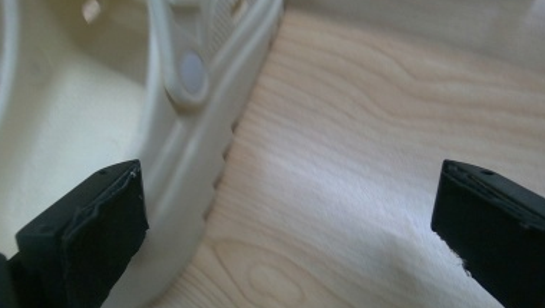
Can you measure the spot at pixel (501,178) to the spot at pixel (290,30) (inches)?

I'd say 5.7 inches.

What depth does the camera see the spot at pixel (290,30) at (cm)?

19.0 centimetres.

